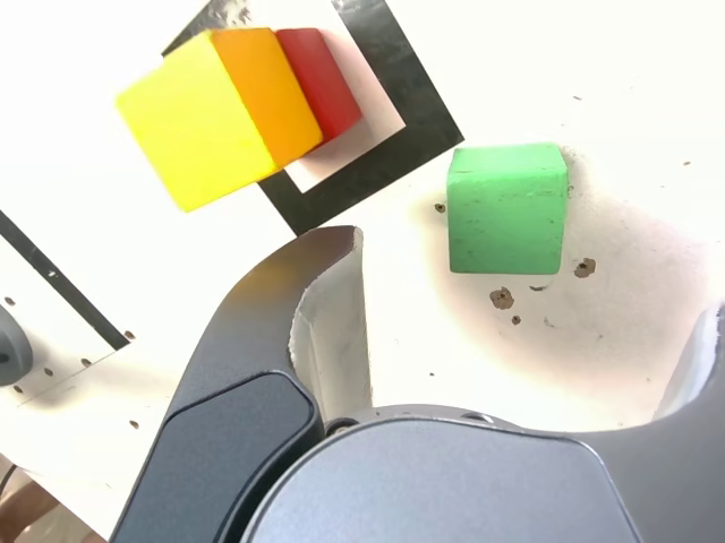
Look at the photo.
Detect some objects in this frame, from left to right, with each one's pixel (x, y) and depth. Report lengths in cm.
- yellow cube: [224, 111], 12.2 cm
- red block: [315, 68], 16.3 cm
- green cube: [506, 205], 15.6 cm

